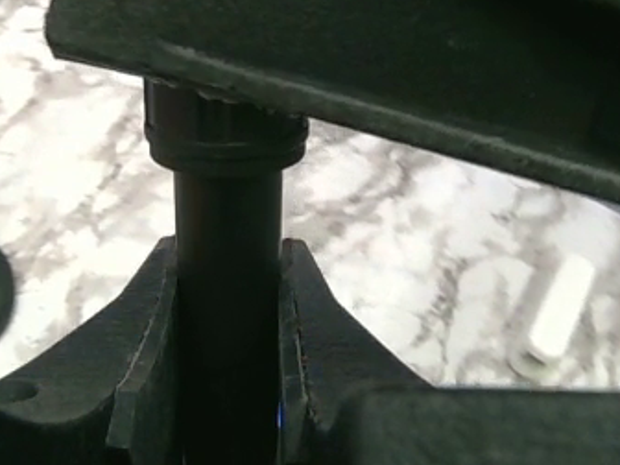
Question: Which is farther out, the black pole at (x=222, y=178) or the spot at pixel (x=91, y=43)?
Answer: The black pole at (x=222, y=178).

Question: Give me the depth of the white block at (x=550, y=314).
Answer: Approximately 536 mm.

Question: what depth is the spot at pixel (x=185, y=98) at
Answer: Approximately 100 mm.

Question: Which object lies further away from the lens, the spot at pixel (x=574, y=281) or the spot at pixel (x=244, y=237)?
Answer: The spot at pixel (x=574, y=281).

